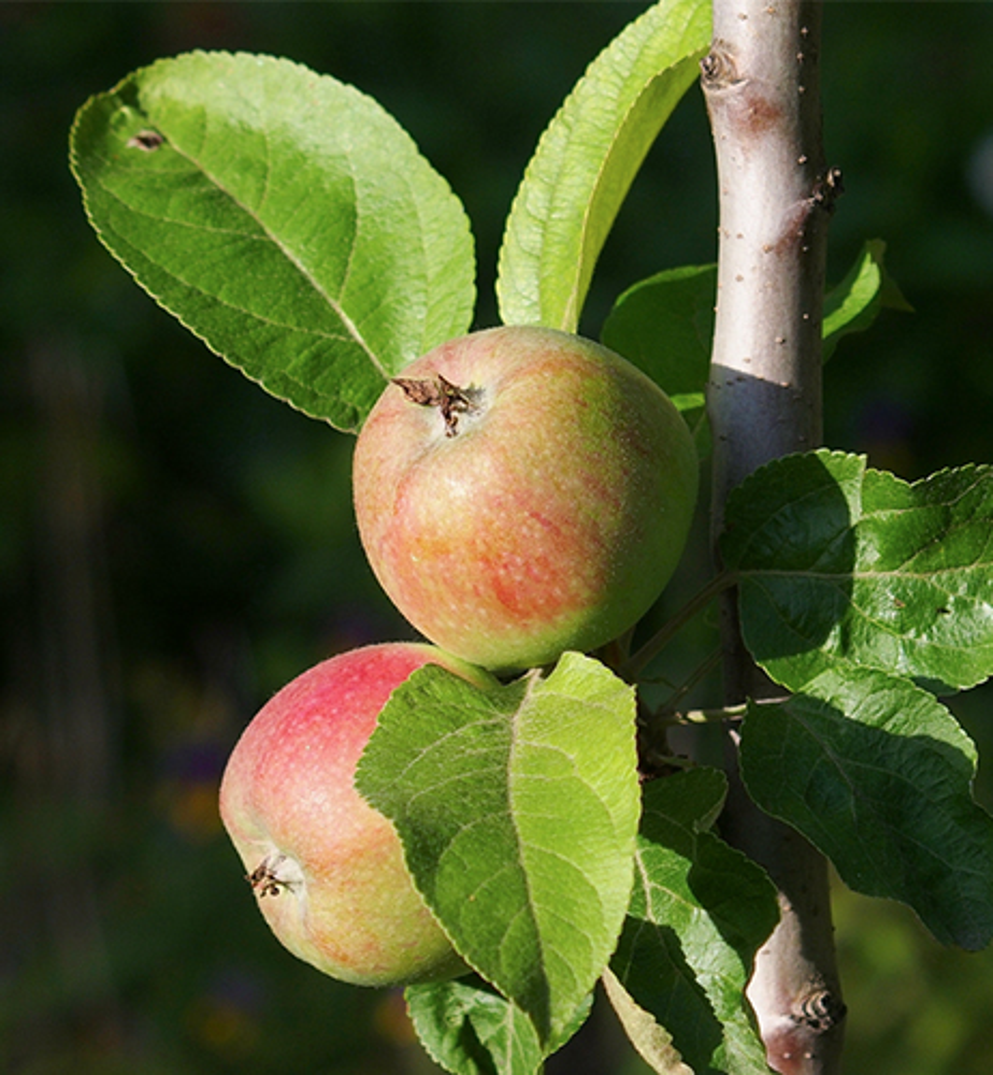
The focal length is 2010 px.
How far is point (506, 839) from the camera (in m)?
0.294
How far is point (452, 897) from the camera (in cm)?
28.6
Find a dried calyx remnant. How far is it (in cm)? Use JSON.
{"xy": [441, 398], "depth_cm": 32.6}
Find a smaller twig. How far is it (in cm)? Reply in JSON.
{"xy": [716, 712], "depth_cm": 34.4}
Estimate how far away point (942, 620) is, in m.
0.333
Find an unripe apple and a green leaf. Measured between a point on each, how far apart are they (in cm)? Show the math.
Unripe apple: at (525, 495), depth ≈ 32.1 cm
Green leaf: at (278, 224), depth ≈ 39.4 cm
Gap across the image ≈ 7.2 cm
Depth gap = 39.4 - 32.1 = 7.3 cm
Straight-line distance = √(gap across the image² + depth gap²) = √(7.2² + 7.3²) = 10.3 cm
